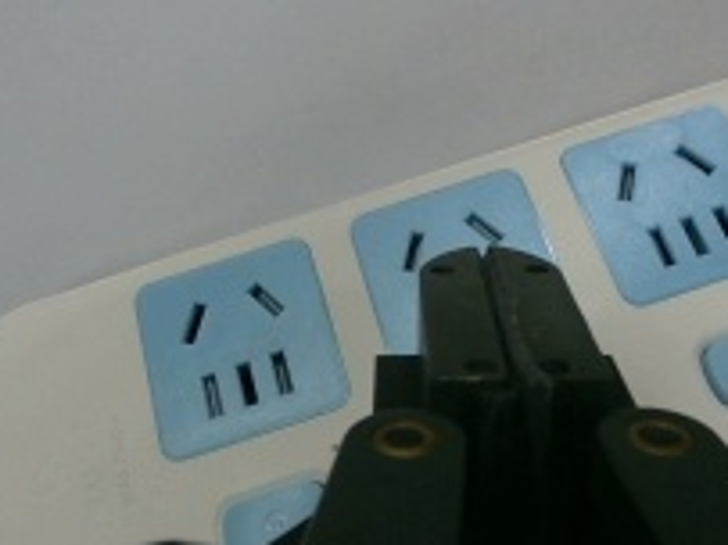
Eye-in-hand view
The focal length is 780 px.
Quick one: pixel (41,206) nearer the lens than pixel (260,417)? Answer: no
Find a glossy white power strip. Give the pixel, then the depth in cm. Answer: (331,328), 14.0 cm
